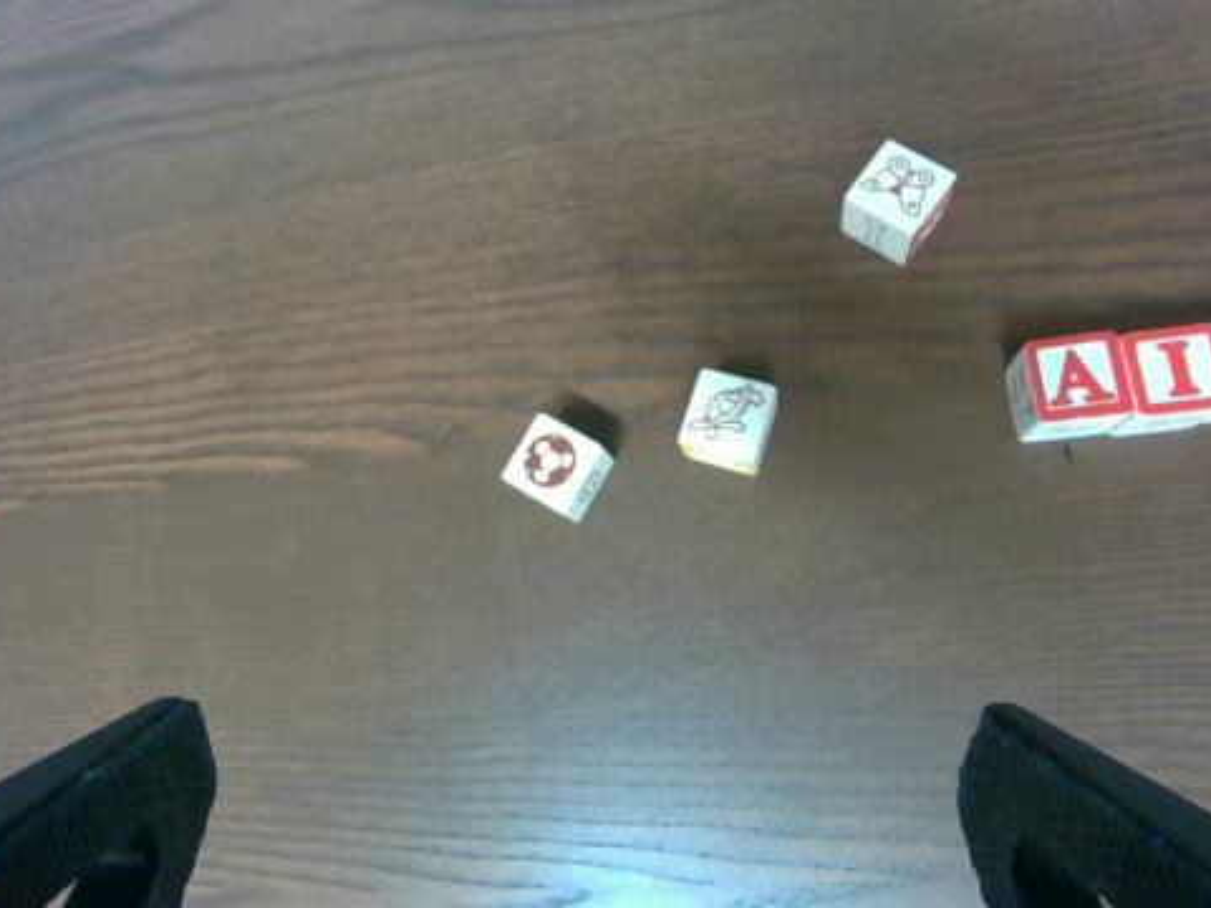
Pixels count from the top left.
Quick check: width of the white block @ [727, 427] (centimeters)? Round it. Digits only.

3

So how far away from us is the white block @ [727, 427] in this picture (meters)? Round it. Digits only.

0.30

